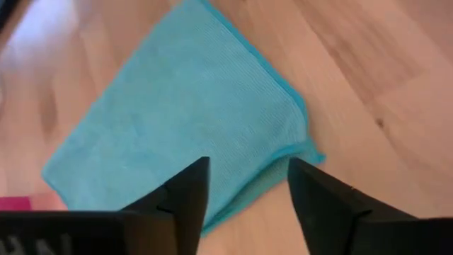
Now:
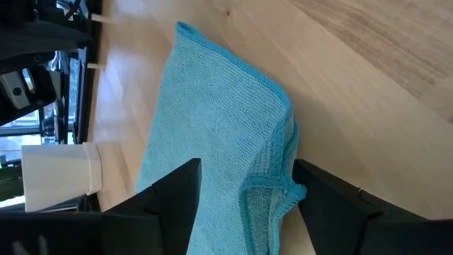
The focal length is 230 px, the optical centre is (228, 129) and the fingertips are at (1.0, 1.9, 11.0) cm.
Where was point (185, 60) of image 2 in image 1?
[188, 21]
